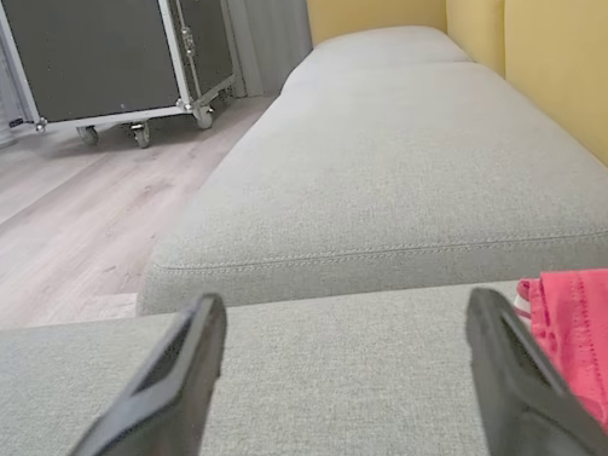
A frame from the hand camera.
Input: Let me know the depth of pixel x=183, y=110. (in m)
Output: 2.65
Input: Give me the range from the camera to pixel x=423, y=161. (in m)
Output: 0.72
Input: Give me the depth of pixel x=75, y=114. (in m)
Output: 2.70
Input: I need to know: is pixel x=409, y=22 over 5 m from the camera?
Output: no
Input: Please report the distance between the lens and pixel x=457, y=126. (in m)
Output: 0.87
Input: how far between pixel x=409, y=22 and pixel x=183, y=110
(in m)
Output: 1.05
